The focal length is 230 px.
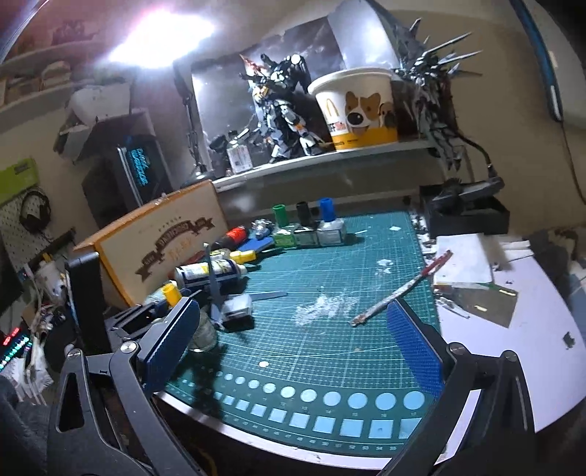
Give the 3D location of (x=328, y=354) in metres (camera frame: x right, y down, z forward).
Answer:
(0.035, 0.113, 0.191)

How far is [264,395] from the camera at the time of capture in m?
0.16

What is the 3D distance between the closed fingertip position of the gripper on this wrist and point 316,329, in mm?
119

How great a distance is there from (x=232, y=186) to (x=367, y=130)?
0.43 m

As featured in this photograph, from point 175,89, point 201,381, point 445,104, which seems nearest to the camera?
point 201,381

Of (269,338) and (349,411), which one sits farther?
(269,338)

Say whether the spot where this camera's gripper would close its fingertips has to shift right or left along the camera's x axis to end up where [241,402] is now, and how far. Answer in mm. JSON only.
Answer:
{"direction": "left", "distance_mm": 46}

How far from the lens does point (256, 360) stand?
0.671 ft

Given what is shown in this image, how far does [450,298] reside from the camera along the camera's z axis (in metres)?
0.20

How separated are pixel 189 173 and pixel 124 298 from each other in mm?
566

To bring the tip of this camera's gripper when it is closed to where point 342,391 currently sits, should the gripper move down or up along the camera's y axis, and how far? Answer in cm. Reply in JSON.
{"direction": "down", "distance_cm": 9.1}

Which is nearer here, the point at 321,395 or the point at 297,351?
the point at 321,395

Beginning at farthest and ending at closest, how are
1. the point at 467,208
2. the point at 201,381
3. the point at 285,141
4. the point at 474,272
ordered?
the point at 285,141 > the point at 467,208 > the point at 474,272 > the point at 201,381

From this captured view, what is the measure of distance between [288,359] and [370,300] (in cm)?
11.4

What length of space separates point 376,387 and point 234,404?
12.5cm

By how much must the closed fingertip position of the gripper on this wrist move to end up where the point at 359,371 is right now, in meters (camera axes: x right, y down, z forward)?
(0.058, 0.081, 0.034)

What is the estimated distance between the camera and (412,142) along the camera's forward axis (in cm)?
35.7

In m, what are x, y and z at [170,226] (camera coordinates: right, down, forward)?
(-0.247, -0.019, 0.417)

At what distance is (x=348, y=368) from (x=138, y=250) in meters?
0.38

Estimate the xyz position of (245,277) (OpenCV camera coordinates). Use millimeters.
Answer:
(-76, 69, 366)

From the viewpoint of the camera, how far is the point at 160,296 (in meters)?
0.28

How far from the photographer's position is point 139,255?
1.126 ft

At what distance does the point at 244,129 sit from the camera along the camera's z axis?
58.4cm

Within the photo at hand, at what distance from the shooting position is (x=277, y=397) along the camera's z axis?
0.522ft

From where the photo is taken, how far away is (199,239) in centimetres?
48.8

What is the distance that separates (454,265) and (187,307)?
0.30 meters
